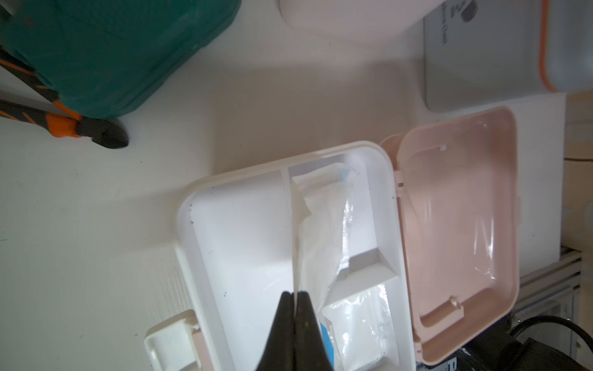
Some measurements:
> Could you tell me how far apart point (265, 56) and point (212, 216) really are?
They're about 18.9 centimetres apart.
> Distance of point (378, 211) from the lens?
It's 17.2 centimetres away.
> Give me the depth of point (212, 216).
14.6 centimetres or so.
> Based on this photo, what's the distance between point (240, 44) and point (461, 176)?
Best guess: 27.5 centimetres.
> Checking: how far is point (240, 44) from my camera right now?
Somewhere near 23.4 centimetres.
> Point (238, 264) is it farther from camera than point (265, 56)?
nope
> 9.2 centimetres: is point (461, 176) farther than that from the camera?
yep
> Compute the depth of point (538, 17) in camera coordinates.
Close to 17.5 centimetres.
